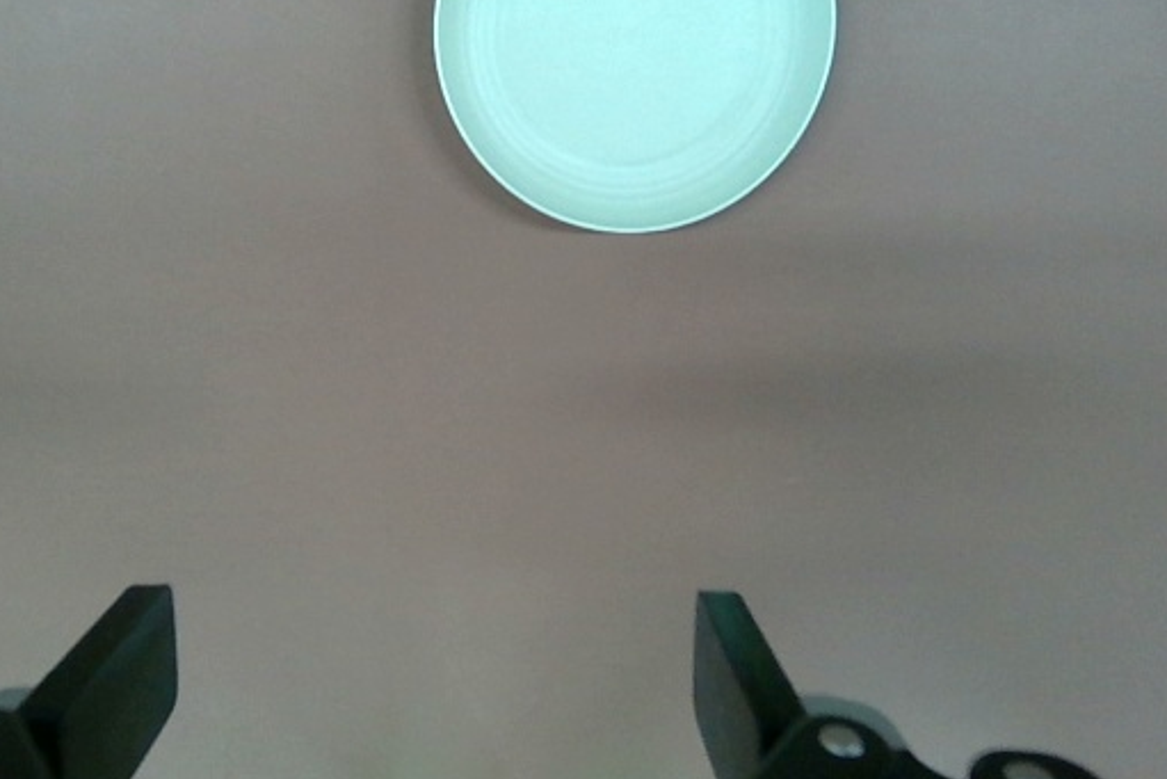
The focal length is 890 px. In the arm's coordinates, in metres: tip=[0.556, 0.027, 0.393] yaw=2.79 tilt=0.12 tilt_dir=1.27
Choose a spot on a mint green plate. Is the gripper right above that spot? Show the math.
Mint green plate: pixel (636, 5)
Spot straight below the gripper: (473, 240)
Gap right in the image ≈ 0.094 m
Gap up in the image ≈ 0.136 m
Image right, in the arm's axes = (cos(yaw), sin(yaw)) = (cos(2.79), sin(2.79)) = (-0.939, 0.344)
Image up, in the arm's axes = (-sin(yaw), cos(yaw)) = (-0.344, -0.939)
Move = gap right * image right + gap up * image up = 0.094 * (-0.939, 0.344) + 0.136 * (-0.344, -0.939) = (-0.135, -0.095) m
Goal = tip + move = (0.556, 0.027) + (-0.135, -0.095) = (0.421, -0.068) m
Distance to move = sqrt((-0.135)^2 + (-0.095)^2) = 0.165 m
Lined up (within 0.02 m)? 0.165 >= 0.02, so no
